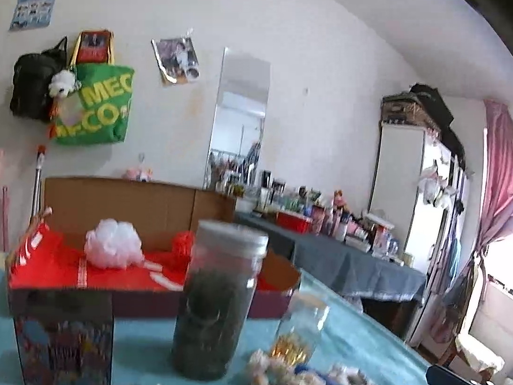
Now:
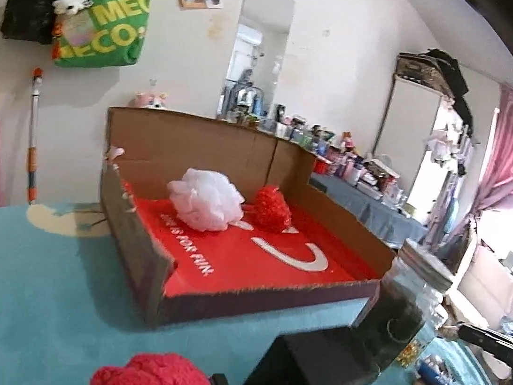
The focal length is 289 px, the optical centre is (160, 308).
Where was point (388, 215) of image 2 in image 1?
[375, 264]
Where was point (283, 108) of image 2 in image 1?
[268, 174]
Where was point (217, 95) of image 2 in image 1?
[202, 167]
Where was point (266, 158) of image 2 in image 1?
[187, 209]
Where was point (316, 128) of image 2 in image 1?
[303, 190]
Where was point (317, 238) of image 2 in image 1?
hidden
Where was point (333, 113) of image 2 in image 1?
[322, 174]
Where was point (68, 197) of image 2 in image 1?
hidden
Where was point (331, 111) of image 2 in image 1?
[319, 171]
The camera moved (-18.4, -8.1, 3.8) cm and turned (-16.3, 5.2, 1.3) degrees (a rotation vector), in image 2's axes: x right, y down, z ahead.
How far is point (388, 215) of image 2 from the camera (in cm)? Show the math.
In image 1: (375, 264)
Lens distortion: too large to triangulate
Depth ~ 94.4 cm
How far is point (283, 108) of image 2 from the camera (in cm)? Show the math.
In image 1: (268, 174)
Lens distortion: too large to triangulate
Depth ~ 114.5 cm
